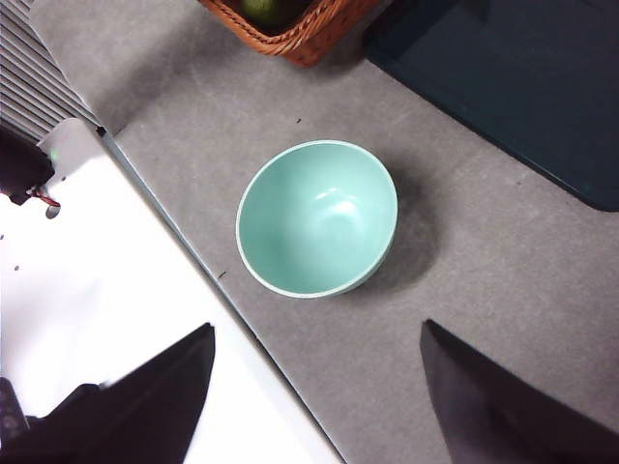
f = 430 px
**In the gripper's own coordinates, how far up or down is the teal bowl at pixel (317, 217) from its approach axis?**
down by 49 mm

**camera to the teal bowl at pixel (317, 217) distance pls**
361 mm

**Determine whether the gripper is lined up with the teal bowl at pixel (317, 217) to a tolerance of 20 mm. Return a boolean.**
false

